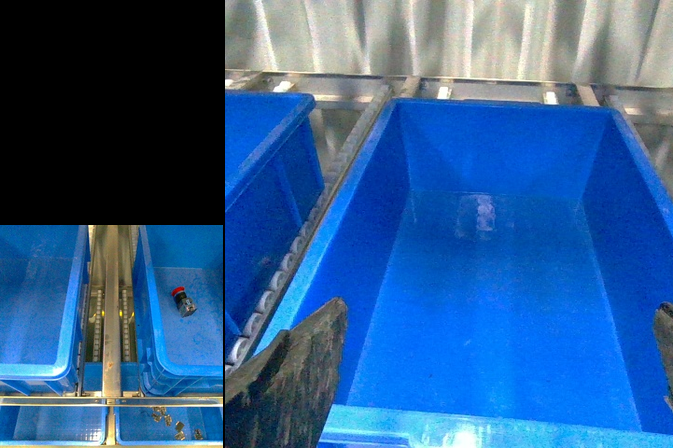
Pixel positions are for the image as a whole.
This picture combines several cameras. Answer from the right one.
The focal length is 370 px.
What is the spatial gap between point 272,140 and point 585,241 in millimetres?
486

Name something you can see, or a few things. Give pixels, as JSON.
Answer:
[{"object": "empty big blue box", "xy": [500, 104]}]

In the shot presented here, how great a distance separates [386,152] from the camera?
565 mm

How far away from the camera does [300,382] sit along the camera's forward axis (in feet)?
0.26

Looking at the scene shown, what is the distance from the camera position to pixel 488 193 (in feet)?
2.28

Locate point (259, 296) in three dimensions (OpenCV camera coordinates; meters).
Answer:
(-0.243, 0.093, 0.484)

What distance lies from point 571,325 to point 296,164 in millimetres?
454

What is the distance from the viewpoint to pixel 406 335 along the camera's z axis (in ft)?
1.53

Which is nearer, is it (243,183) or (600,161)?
(243,183)

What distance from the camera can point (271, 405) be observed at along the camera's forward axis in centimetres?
6.9

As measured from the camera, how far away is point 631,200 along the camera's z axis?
0.47 m

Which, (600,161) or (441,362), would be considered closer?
(441,362)

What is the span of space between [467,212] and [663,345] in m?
0.57

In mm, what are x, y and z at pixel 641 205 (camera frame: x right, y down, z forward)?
(232, -23, 441)

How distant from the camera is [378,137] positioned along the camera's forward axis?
1.775 feet

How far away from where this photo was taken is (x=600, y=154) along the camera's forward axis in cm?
60.8

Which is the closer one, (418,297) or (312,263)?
(312,263)

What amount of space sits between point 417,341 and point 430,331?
1.9cm
